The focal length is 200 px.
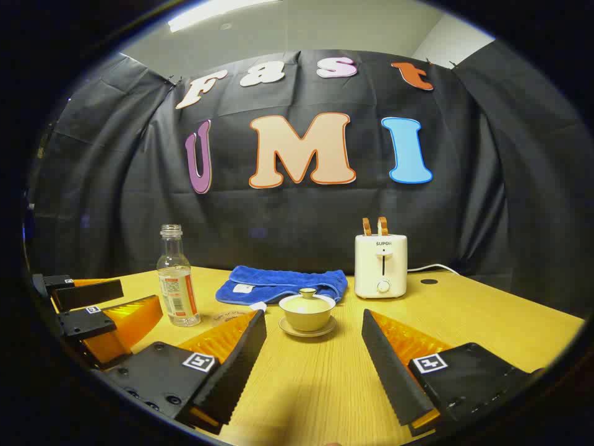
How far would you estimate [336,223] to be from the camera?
67.0 cm

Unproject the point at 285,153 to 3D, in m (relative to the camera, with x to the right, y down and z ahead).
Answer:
(-0.046, -0.287, 0.677)

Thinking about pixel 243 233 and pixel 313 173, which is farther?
pixel 243 233

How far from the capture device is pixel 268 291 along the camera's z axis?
1.544ft

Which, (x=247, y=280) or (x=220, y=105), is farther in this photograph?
(x=220, y=105)

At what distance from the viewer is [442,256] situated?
57.4 centimetres

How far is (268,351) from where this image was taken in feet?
0.763

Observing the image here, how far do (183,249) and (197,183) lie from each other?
0.356 metres

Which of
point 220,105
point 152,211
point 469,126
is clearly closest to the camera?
point 469,126

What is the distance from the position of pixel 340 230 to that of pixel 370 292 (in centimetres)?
29.3

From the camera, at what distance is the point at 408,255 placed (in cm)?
61.6

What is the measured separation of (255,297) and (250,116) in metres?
0.782

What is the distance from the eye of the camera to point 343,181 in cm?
65.5

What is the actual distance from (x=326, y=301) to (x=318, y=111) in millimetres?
748

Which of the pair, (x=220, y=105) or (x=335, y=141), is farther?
(x=220, y=105)

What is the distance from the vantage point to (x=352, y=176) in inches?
25.52

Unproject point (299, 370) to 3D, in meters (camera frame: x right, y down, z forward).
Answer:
(-0.005, 0.212, 0.184)

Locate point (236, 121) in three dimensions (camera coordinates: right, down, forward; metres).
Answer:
(-0.280, -0.504, 0.731)

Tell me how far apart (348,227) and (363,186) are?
0.173 m

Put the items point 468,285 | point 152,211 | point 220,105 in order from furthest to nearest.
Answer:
point 152,211 → point 220,105 → point 468,285

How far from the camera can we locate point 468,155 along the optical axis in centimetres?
51.5

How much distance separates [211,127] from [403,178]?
86.0cm

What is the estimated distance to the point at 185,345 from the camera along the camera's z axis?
3.16 inches
